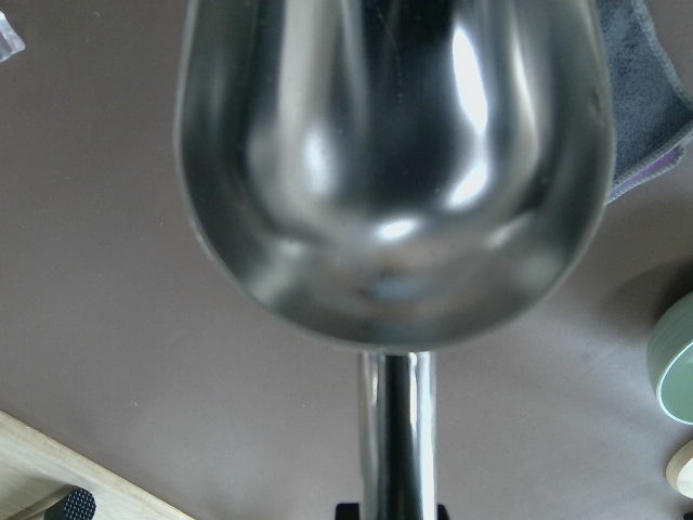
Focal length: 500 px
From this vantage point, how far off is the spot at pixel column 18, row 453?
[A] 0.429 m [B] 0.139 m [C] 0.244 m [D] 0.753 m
[A]
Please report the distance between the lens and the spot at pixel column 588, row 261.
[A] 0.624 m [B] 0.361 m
[B]
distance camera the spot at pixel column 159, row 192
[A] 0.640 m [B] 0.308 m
[B]
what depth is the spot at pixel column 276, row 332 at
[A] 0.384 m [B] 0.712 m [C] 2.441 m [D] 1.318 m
[A]
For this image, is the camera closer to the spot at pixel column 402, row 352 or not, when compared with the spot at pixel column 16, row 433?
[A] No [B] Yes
[B]
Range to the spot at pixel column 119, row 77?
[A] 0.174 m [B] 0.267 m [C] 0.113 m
[B]
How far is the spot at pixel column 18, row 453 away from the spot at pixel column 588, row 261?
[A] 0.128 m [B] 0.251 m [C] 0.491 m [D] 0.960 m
[C]
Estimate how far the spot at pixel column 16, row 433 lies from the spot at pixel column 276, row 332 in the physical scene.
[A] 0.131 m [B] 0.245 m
[B]
